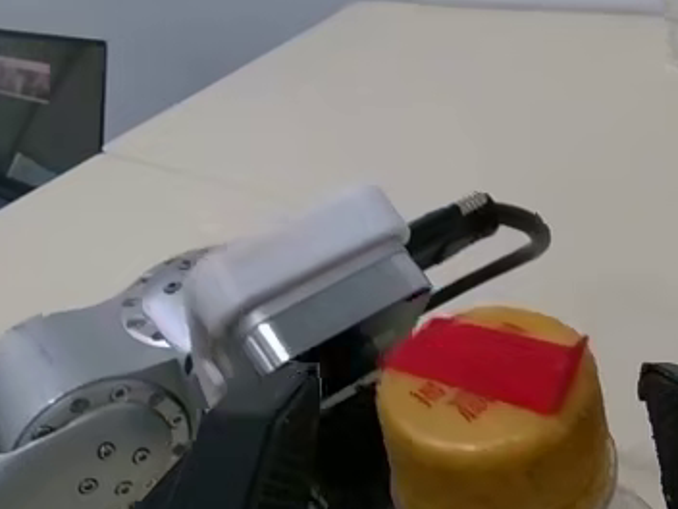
I'd like to know the distance between the spot at [33, 353] and the spot at [677, 392]. Give it in centimetres. 17.7 cm
Let me know whether the spot at [16, 398] is farther from the camera than 41 cm. no
Please compare the spot at [653, 375] and the spot at [355, 205] and say which is nearer to the camera. the spot at [653, 375]
Distance from camera: which is greater, the spot at [677, 392] or the spot at [33, 353]? the spot at [33, 353]
Along the viewing direction, how far away is the spot at [6, 448]? Give it in centimetres. 20.7 cm
Depth to the spot at [26, 340], please. Give it in centimetres. 21.8 cm
